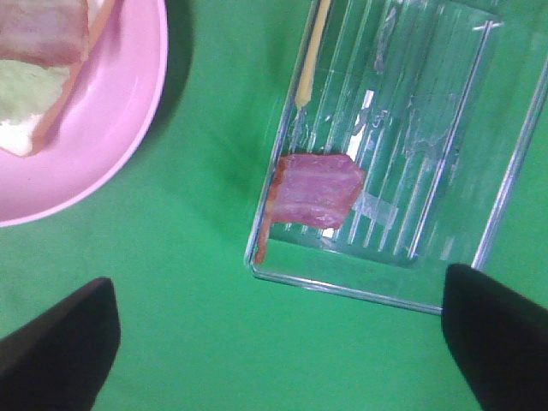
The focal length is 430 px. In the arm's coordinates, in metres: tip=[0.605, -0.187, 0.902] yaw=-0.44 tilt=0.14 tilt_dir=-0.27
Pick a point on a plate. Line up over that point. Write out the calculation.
Plate: pixel (104, 123)
Where the gripper would land: (233, 156)
Offset right in the picture ≈ -0.073 m
Offset up in the picture ≈ 0.022 m
Picture right, in the arm's axes = (cos(yaw), sin(yaw)) = (cos(-0.44), sin(-0.44)) = (0.905, -0.426)
Picture up, in the arm's axes = (-sin(yaw), cos(yaw)) = (0.426, 0.905)
Move = offset right · picture right + offset up · picture up = -0.073 · (0.905, -0.426) + 0.022 · (0.426, 0.905) = (-0.057, 0.051) m
Target = tip + move = (0.605, -0.187) + (-0.057, 0.051) = (0.548, -0.136) m
Distance to move = √((-0.057)² + 0.051²) = 0.076 m
Already lined up (within 0.02 m)? 0.076 ≥ 0.02, so no
